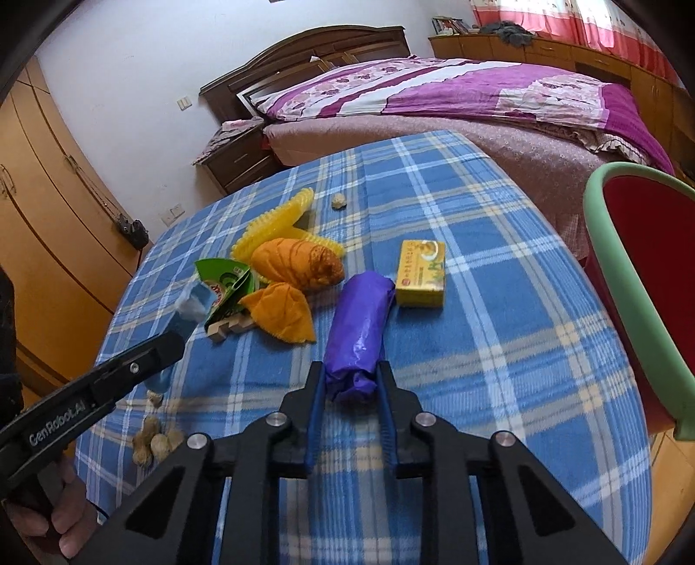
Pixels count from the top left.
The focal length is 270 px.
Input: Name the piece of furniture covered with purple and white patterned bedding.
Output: A bed
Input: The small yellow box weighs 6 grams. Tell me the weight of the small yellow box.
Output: The small yellow box weighs 6 grams.
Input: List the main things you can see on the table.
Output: Purple wrapped roll, small yellow box, orange and yellow snack-like items, green packet, peanut-like pieces
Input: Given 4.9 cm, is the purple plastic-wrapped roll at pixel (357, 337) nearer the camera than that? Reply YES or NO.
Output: NO
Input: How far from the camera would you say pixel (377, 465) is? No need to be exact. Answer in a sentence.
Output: It's 11 cm away.
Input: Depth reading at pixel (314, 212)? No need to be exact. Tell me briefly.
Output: Looks like 26 cm.
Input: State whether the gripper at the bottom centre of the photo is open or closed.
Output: The gripper is partly open, with a gap between its two black jaws.
